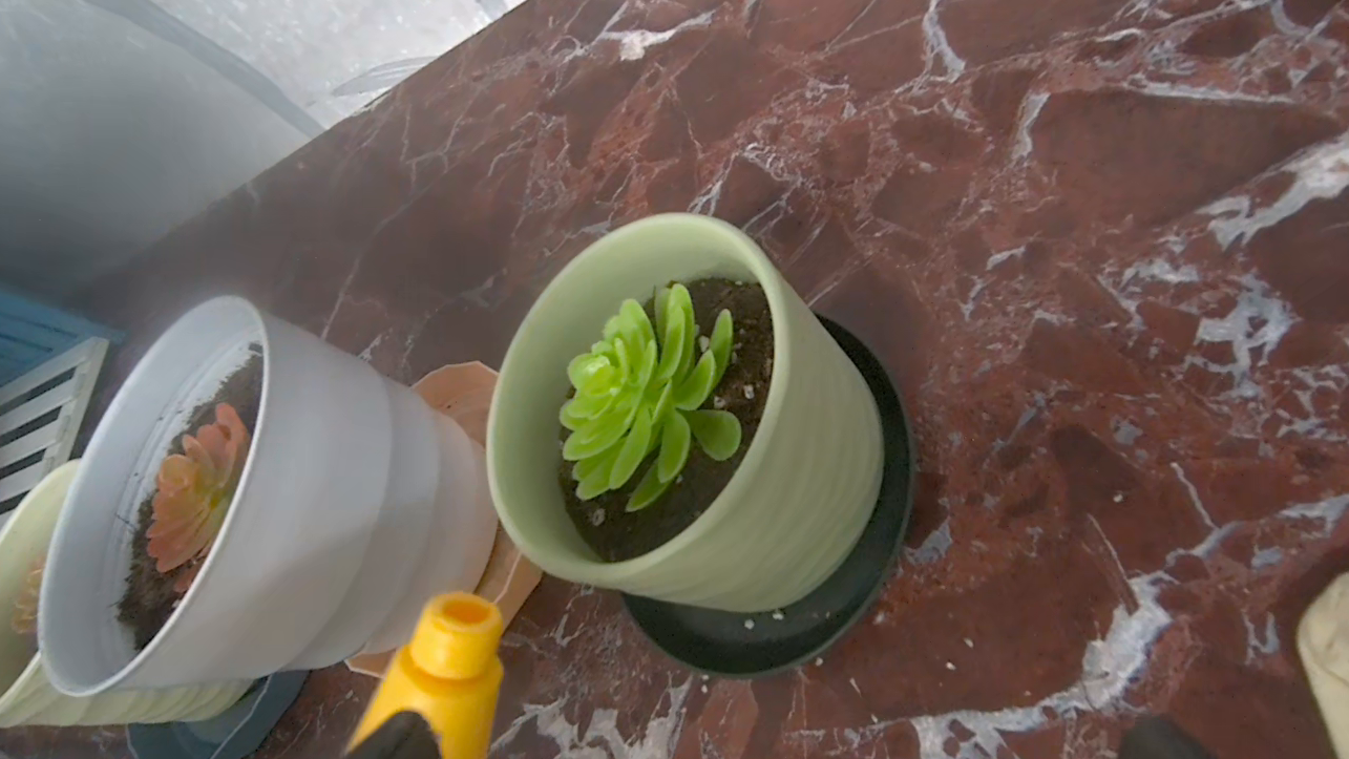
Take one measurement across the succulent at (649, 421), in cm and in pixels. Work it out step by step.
Physical size ≈ 5.4 cm
Edge pixels: (640, 305), (656, 500)
Apparent size = sqrt((656 - 640)^2 + (500 - 305)^2) = 196 px
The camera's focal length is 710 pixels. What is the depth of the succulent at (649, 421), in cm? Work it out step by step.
Depth = focal length * physical size / apparent size = 710 * 5.4 / 196 = 19.6 cm
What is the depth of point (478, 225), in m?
0.427
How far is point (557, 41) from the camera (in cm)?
46.0
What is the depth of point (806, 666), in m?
0.244
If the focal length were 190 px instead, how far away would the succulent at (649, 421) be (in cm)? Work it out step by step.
Depth = focal length * physical size / apparent size = 190 * 5.4 / 196 = 5.2 cm
